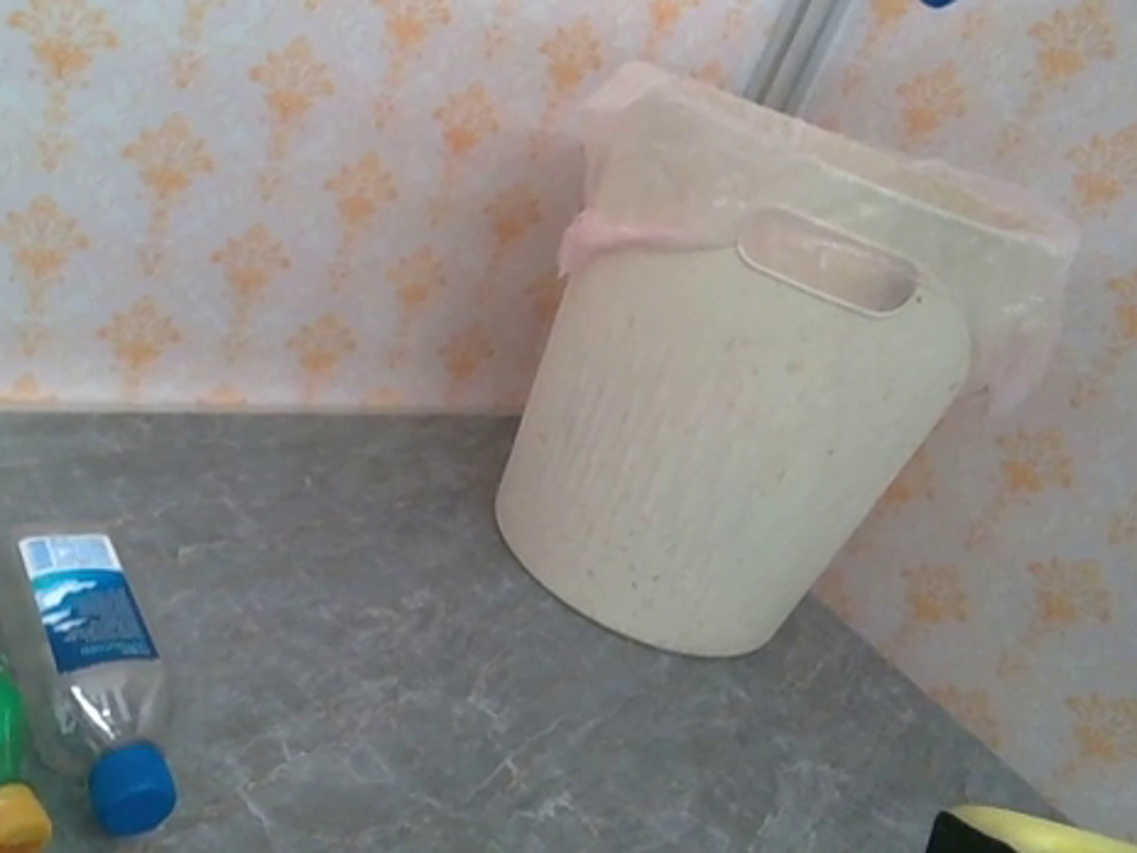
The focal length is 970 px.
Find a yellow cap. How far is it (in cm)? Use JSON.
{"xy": [6, 822], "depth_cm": 32.5}
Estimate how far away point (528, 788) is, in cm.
47.7
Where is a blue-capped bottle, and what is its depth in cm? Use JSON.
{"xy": [77, 628], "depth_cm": 39.4}
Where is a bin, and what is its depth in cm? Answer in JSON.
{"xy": [790, 290], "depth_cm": 48.3}
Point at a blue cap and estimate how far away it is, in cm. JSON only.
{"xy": [131, 780], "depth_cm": 35.7}
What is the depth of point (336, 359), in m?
0.769
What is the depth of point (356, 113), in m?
0.657
